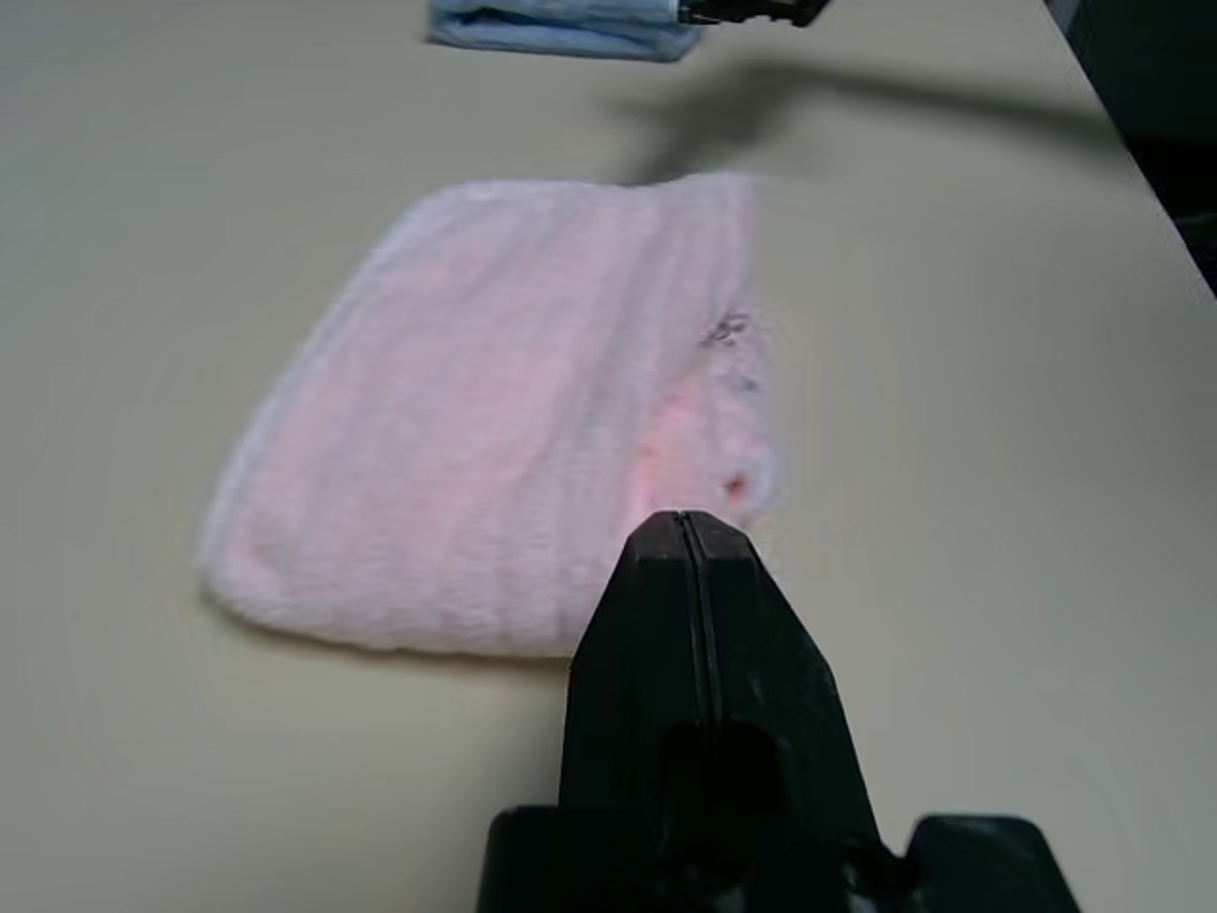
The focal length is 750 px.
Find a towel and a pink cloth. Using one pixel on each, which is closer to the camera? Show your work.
Towel: pixel (632, 29), depth ~ 45.0 cm
Pink cloth: pixel (535, 371), depth ~ 20.7 cm
Compare the depths: 20.7 < 45.0
Closer: pink cloth
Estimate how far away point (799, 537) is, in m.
0.207
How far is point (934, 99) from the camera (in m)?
0.423
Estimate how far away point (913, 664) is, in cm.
18.1
